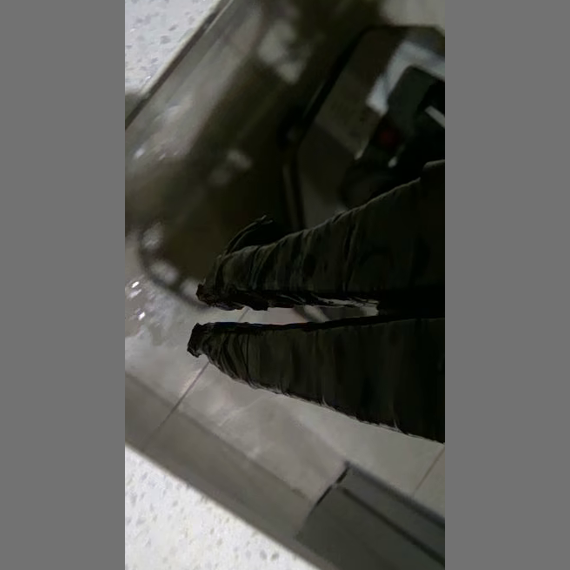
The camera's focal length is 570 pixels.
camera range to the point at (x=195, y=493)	0.266 m.
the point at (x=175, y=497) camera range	0.262 m.
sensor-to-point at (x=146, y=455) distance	0.259 m.
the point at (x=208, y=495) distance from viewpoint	0.271 m.
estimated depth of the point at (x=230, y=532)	0.272 m.
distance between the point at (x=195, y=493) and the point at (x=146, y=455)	0.031 m.
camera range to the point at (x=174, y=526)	0.262 m.
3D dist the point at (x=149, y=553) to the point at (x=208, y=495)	0.040 m.
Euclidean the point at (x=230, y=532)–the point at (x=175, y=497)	0.036 m.
